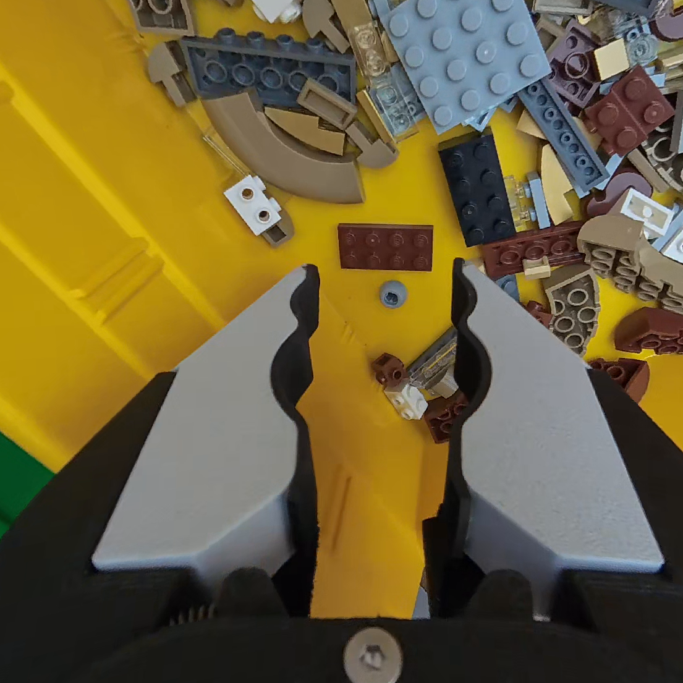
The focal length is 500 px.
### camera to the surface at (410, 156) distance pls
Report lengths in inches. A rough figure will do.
6

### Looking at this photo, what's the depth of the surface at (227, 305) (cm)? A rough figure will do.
14

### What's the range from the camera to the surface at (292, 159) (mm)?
146

